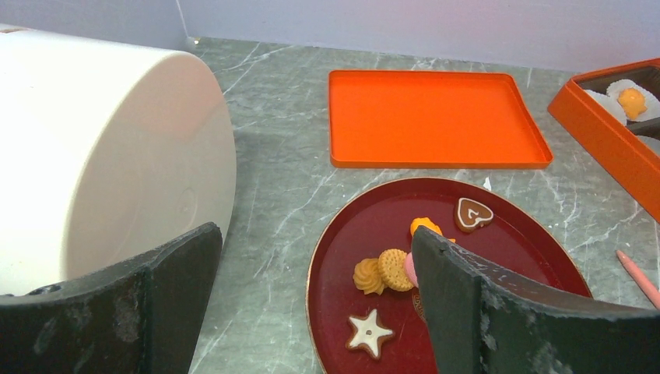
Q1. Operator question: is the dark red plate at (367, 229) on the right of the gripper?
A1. yes

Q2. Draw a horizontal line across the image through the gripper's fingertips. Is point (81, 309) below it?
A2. yes

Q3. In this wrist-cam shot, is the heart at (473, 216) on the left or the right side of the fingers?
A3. right

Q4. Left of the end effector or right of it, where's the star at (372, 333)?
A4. right

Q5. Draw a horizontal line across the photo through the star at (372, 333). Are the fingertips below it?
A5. no

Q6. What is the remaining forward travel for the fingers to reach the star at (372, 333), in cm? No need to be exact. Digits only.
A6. 2

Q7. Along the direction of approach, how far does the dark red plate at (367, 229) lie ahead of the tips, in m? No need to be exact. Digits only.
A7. 0.14

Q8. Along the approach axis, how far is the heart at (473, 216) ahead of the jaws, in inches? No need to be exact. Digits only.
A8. 6

